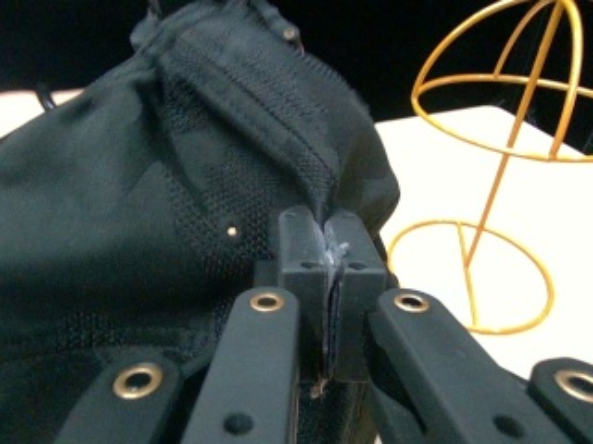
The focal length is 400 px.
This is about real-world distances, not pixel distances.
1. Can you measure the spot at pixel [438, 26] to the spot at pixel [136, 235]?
Approx. 138.0 centimetres.
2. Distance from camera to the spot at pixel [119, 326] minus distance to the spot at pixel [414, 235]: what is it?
Approx. -36.3 centimetres.
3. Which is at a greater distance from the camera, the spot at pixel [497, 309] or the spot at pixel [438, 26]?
The spot at pixel [438, 26].
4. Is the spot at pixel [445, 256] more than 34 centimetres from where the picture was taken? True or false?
True.
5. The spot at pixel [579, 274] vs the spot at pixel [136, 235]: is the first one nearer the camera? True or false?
False.
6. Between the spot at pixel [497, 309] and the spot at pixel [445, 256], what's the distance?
Approx. 7.8 centimetres.
